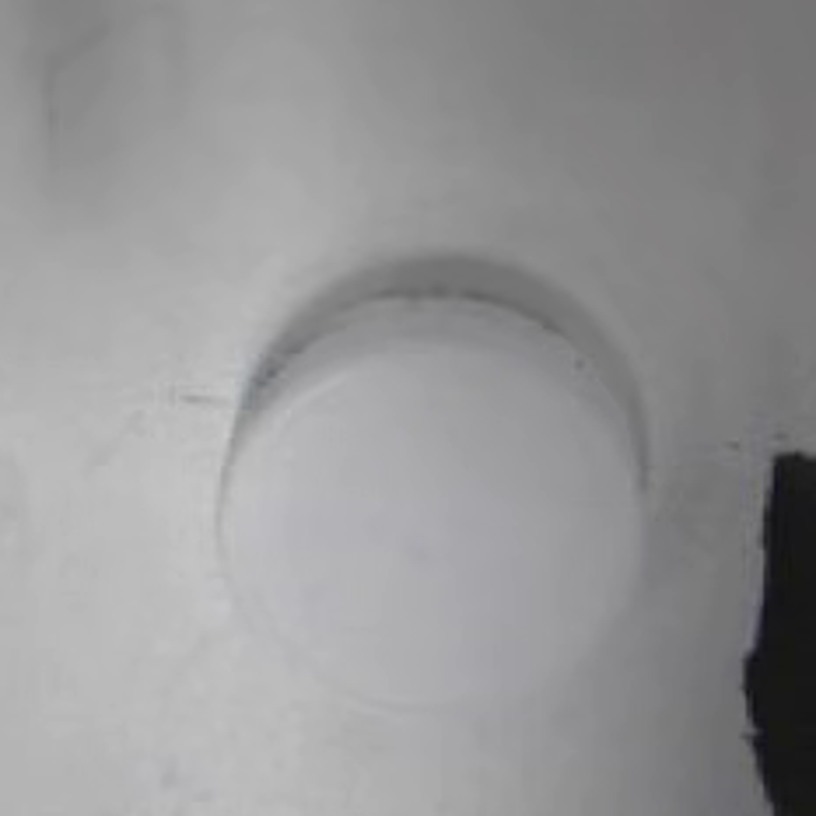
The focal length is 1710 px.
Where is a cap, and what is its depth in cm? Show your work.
Location: (436, 481)
Edge pixels: (432, 257), (432, 705)
Apparent size = 705 − 257 = 448 px
True size ≈ 4.3 cm
Distance = focal length × true size ÷ apparent size = 1710 × 4.3 ÷ 448 = 16.4 cm
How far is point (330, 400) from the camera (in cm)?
16.1
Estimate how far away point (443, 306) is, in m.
0.16
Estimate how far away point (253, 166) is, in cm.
15.9
